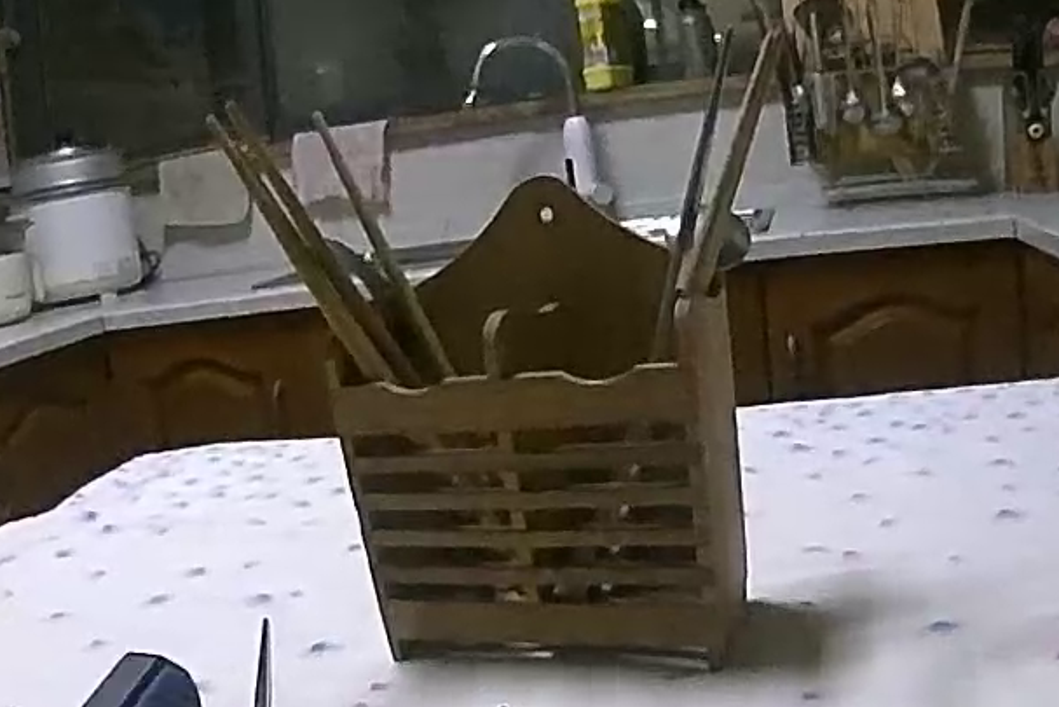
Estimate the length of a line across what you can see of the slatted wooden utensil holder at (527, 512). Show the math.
Physical span ~ 18.7 cm
Edge pixels: (521, 188), (549, 650)
Span in the image = sqrt((549 - 521)**2 + (650 - 188)**2) = 463 px
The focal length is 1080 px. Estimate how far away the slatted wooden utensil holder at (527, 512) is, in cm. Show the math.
Depth = focal length * physical span / span in the image = 1080 * 18.7 / 463 = 43.6 cm
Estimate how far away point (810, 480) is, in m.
0.584
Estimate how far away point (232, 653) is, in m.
0.433
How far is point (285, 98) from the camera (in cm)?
224.5
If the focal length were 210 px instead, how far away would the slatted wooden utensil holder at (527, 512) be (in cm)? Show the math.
Depth = focal length * physical span / span in the image = 210 * 18.7 / 463 = 8.5 cm
